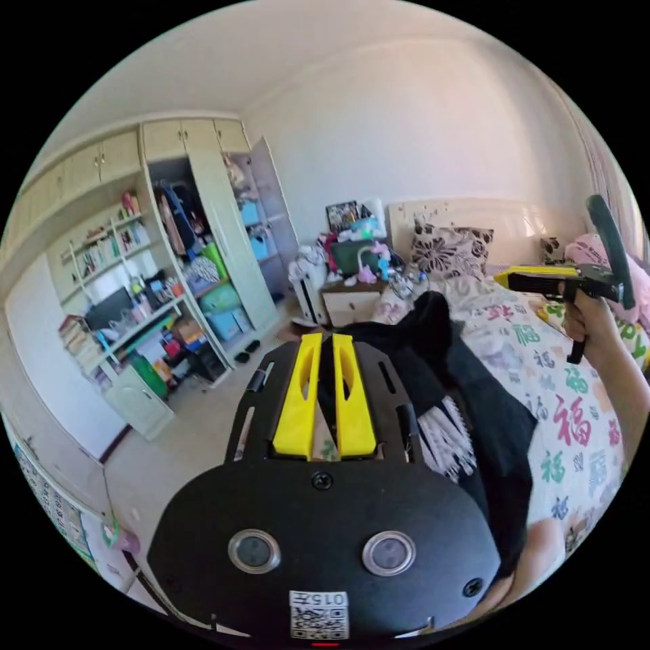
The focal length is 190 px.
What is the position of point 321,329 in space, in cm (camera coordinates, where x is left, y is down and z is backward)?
(6.3, -1.8, -194.1)

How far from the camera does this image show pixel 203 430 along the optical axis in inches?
53.30

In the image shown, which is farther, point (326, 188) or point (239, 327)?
point (239, 327)

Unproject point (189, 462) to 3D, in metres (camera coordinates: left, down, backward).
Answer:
(1.125, 1.069, -1.082)

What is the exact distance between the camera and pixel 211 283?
5.861 feet

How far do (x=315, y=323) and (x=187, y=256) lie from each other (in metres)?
1.574

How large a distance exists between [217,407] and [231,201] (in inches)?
86.83

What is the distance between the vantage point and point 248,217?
2099 mm

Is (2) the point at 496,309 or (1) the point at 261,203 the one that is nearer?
(2) the point at 496,309

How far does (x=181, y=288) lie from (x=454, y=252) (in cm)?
243.1

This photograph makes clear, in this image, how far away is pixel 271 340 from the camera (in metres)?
2.282

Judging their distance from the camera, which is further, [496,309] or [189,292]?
[189,292]

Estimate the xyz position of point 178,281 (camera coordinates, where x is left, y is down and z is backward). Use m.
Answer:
(1.442, -0.480, -1.466)

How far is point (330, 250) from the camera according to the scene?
69.13 inches

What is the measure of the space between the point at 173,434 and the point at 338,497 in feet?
7.347

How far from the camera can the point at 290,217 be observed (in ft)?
7.087

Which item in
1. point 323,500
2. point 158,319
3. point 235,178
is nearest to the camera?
point 323,500

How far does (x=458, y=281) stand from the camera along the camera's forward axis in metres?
1.180

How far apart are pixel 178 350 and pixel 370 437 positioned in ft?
8.147

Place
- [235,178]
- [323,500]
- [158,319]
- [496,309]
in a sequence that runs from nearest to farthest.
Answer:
[323,500] < [496,309] < [158,319] < [235,178]

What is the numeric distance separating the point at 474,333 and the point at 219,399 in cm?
209.0

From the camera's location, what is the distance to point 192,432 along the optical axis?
4.401 feet

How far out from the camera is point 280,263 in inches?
103.29
